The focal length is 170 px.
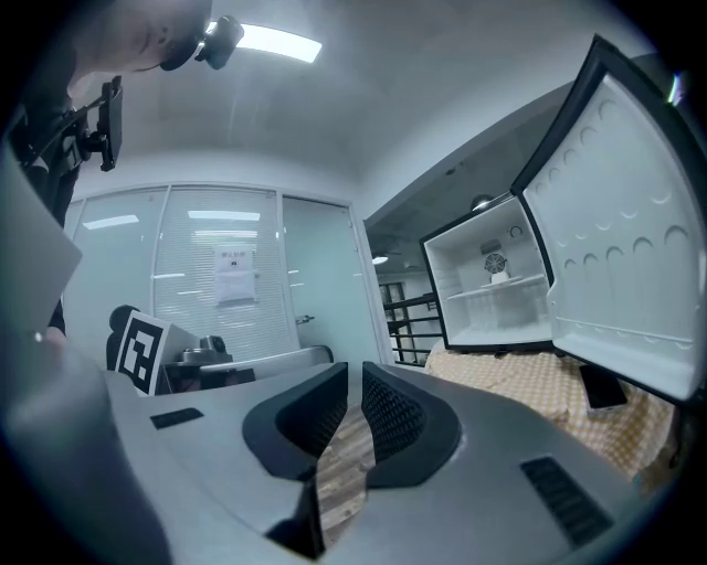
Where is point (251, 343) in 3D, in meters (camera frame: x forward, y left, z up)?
(1.165, 0.805, -0.489)

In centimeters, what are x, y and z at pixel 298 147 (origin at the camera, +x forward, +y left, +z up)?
(189.5, 75.3, 187.0)

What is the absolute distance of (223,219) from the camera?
1244 mm

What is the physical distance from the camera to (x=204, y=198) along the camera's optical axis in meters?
1.175

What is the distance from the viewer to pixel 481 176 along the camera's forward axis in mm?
2370

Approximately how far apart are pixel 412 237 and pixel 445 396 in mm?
4555

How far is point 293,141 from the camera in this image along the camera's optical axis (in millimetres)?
1870

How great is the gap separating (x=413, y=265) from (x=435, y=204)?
1621 millimetres

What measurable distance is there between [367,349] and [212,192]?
228.4 cm

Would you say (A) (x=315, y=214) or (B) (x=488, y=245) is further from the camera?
(A) (x=315, y=214)

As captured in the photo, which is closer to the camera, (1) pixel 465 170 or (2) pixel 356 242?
(2) pixel 356 242

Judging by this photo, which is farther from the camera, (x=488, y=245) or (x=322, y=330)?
(x=322, y=330)

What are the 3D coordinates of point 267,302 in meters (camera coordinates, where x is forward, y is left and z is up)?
(1.320, 0.719, -0.176)

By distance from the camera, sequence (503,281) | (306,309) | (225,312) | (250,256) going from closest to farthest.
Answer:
(503,281) → (225,312) → (250,256) → (306,309)

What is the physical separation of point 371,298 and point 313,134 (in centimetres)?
266.6

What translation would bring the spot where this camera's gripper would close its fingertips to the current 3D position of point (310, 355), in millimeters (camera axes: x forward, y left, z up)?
(32, 30, -12)

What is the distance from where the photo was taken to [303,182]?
1808 millimetres

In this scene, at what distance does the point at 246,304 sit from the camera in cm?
122.0

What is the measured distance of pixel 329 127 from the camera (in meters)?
2.043

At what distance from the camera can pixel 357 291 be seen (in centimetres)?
189.4

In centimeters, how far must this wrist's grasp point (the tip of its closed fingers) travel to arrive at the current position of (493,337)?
63.4

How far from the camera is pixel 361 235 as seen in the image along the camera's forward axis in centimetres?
209.1

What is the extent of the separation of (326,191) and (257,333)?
1787mm

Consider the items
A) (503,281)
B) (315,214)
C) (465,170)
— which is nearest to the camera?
(503,281)

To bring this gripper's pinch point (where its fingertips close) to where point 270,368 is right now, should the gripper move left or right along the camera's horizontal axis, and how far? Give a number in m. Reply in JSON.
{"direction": "left", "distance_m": 0.061}

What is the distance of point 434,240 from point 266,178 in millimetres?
1889

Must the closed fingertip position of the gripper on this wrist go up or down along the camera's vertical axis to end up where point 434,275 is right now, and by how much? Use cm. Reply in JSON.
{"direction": "up", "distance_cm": 7.9}
